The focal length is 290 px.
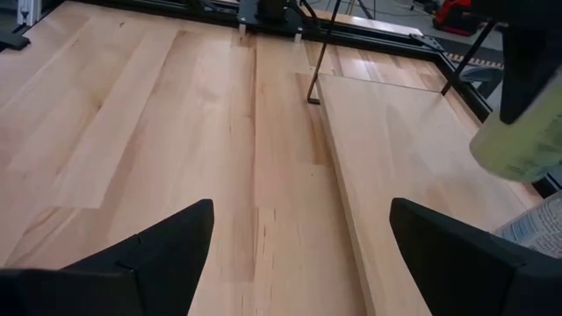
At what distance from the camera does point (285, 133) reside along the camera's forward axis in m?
0.37

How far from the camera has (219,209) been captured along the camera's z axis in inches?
10.81

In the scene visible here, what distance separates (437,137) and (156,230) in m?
0.36

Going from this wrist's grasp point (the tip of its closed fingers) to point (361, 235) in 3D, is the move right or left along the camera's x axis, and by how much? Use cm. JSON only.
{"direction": "right", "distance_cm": 5.7}

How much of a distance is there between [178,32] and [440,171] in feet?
1.51

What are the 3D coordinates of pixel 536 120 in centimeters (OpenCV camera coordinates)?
(20.8, -3.2, 22.7)

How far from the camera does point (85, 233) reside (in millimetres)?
234

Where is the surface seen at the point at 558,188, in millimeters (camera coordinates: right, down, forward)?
(368, 37, 373)

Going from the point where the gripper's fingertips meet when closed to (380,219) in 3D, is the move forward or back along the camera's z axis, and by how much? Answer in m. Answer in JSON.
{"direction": "forward", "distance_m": 0.138}

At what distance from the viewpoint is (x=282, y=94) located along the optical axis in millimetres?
427

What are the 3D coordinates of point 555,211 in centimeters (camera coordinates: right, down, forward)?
(20.0, 3.7, 20.4)

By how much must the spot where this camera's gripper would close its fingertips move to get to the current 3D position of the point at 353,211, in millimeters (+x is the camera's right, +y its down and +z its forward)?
(54, 26, 139)

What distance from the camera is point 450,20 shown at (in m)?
3.31

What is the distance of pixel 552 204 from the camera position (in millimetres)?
208

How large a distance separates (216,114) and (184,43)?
18.8 centimetres

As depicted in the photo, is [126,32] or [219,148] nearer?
[219,148]

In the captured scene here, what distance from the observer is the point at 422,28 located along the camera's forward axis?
127.90 inches

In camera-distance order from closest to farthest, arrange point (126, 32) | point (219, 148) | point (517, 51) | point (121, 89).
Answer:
point (517, 51) < point (219, 148) < point (121, 89) < point (126, 32)

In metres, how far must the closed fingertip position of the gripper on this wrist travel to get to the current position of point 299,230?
0.17

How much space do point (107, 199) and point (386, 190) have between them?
26.0 centimetres

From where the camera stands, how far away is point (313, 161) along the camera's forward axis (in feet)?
1.12

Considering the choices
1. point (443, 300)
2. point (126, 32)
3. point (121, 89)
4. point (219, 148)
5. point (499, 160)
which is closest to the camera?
point (443, 300)

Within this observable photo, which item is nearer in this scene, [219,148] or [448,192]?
[448,192]

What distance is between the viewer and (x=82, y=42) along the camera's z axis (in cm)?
41.6

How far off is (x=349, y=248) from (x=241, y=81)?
11.26 inches

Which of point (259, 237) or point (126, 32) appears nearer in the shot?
point (259, 237)

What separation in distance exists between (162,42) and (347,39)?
35.8cm
